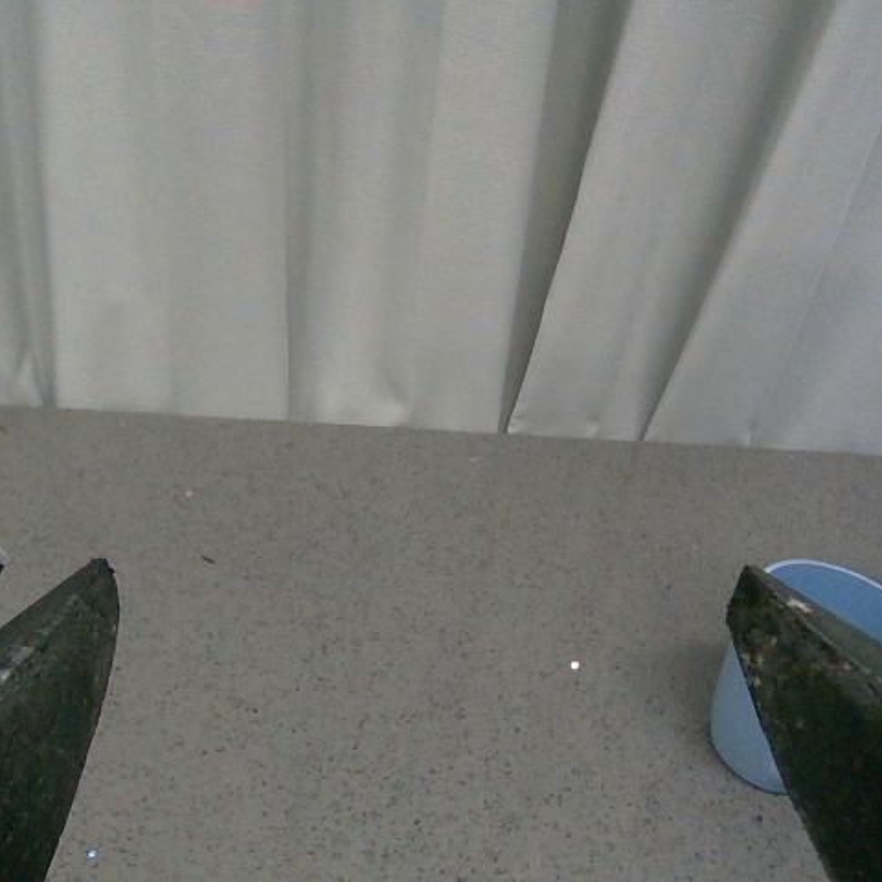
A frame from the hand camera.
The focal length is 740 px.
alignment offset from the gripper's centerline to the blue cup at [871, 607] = right 26 cm, down 18 cm
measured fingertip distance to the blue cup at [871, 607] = 38 cm
